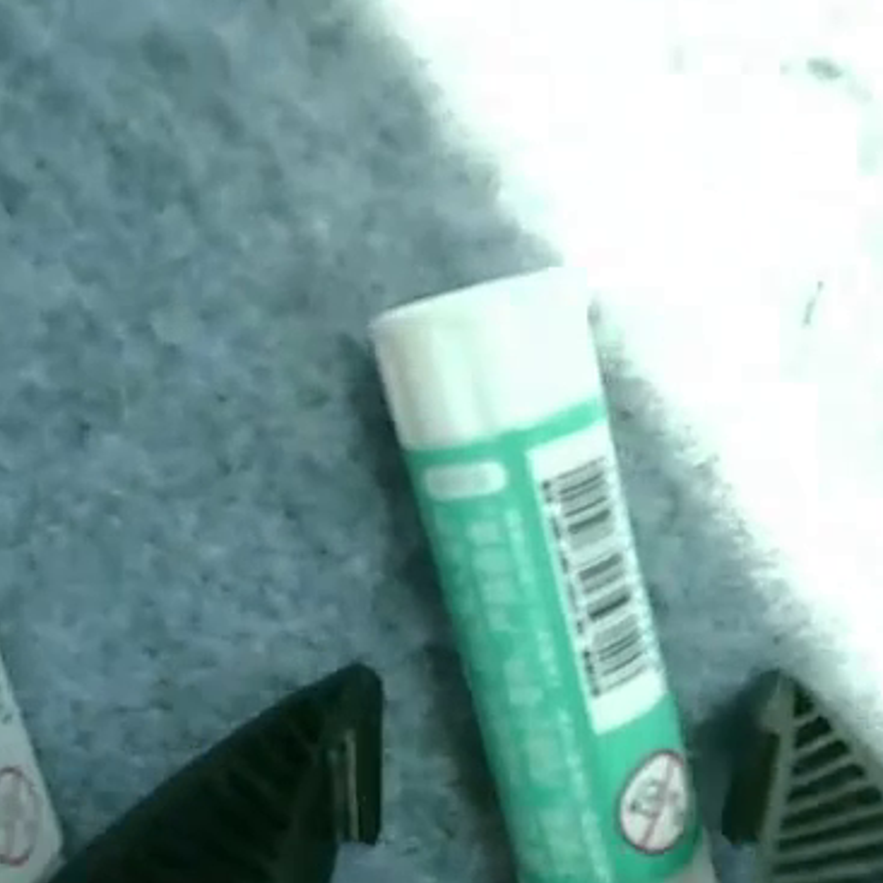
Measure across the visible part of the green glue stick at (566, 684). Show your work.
True size ≈ 1.9 cm
Endpoints: (474, 708), (663, 659)
Apparent size = √((663 − 474)² + (708 − 659)²) = 195 px
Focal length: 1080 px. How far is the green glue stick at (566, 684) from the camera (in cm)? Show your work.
Distance from the camera = focal length × true size / apparent size = 1080 × 1.9 / 195 = 10.5 cm
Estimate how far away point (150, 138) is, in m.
0.107
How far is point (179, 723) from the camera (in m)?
0.119
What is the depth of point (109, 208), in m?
0.108
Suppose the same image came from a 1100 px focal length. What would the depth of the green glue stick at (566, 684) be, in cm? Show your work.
Distance from the camera = focal length × true size / apparent size = 1100 × 1.9 / 195 = 10.7 cm
